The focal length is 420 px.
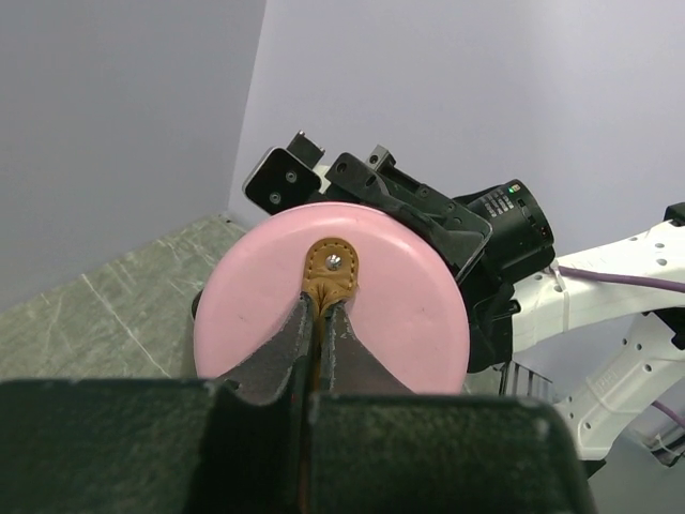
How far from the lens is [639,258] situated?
1.115 feet

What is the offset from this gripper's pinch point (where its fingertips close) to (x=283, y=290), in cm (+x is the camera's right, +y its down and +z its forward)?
(-1.5, -0.6, 0.4)

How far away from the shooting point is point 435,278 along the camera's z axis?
149 millimetres

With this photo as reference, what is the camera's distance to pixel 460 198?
314 millimetres

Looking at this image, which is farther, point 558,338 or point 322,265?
point 558,338

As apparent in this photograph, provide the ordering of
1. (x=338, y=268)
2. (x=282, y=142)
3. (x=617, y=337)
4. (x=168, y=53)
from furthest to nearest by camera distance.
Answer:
(x=282, y=142), (x=617, y=337), (x=168, y=53), (x=338, y=268)

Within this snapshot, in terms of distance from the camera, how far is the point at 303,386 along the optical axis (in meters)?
0.078

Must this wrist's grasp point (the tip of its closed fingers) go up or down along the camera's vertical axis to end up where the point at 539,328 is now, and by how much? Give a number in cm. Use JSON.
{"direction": "down", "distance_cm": 3.9}

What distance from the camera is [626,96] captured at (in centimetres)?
60.1

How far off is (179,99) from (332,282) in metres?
0.669

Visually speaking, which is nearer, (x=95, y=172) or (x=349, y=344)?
(x=349, y=344)

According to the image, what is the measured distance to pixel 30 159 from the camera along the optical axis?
1.707 ft

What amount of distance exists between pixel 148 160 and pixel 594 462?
0.774 m

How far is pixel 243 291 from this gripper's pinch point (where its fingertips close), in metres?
0.032

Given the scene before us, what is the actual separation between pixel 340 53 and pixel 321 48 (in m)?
0.039

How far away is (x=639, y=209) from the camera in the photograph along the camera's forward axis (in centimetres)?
65.0

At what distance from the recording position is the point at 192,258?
2.631 ft

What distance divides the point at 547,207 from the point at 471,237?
1.894 feet

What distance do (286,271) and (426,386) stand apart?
0.065 m

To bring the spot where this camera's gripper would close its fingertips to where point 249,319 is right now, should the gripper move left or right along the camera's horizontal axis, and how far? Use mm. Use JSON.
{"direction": "left", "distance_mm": 28}

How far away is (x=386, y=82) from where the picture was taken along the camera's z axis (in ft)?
2.409

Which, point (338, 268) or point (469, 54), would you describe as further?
point (469, 54)

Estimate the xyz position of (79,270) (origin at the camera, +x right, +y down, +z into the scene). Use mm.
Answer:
(-427, 17, 679)

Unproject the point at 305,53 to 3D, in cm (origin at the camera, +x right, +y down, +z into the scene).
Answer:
(-6.6, -38.3, 77.3)

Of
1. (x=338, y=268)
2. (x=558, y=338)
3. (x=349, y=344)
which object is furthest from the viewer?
(x=558, y=338)

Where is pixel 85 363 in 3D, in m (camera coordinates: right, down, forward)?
(-0.344, 0.139, 0.558)

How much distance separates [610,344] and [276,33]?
2.764 feet
